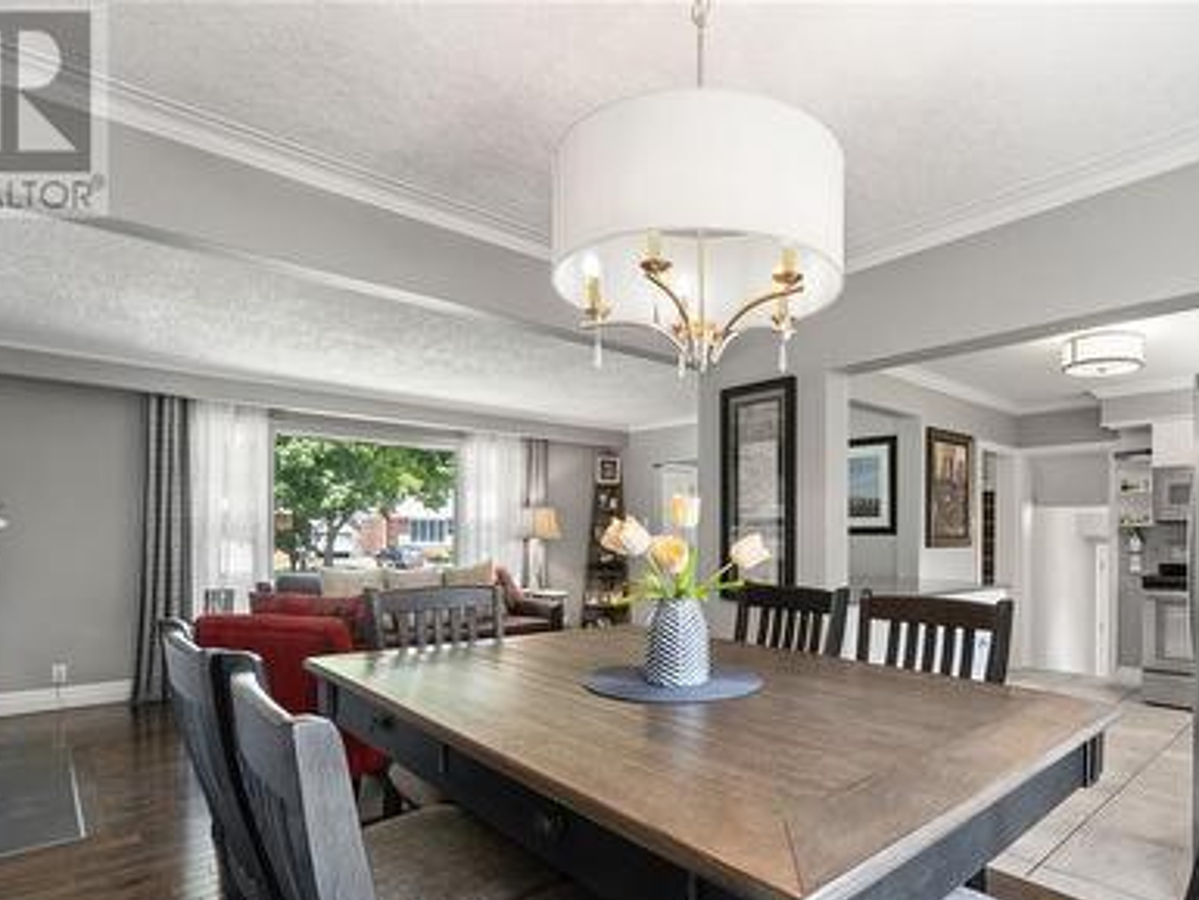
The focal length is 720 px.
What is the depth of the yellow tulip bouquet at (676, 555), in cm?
163.3
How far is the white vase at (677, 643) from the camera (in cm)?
163.5
